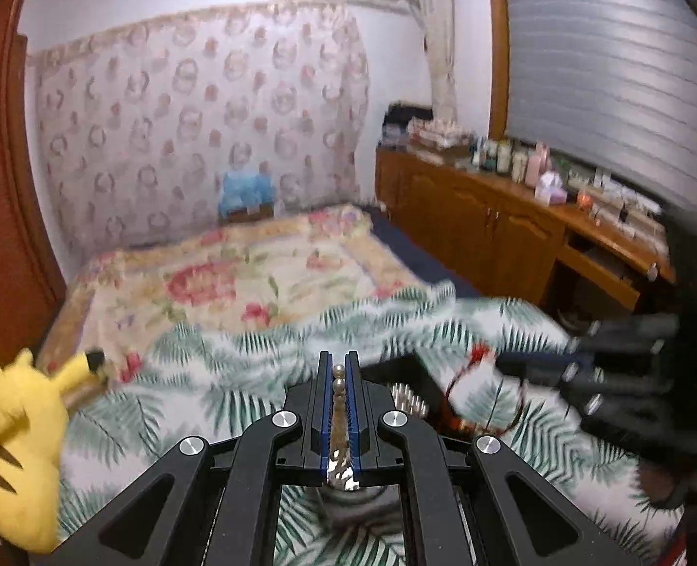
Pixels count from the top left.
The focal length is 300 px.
For this image, determine the depth of point (163, 108).
A: 0.520 meters B: 0.832 meters C: 1.332 meters
Answer: C
Is the distance from the camera to point (256, 299) greater than the distance to point (119, 112)?
A: Yes B: No
Answer: B
What depth does the camera see point (255, 145) at?
A: 1.745 meters B: 3.570 meters
Answer: A
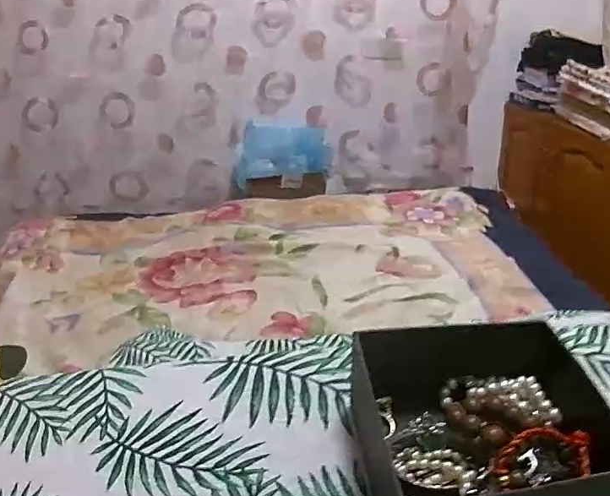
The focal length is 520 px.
For this image, determine the depth of point (601, 443).
A: 0.230 meters B: 0.331 meters
Answer: A
Is the distance from the camera to point (54, 219) greater than the distance to point (357, 304)?
A: Yes B: No
Answer: A
What depth does the camera see point (313, 89) at?
A: 3.449 meters B: 2.050 meters
Answer: B
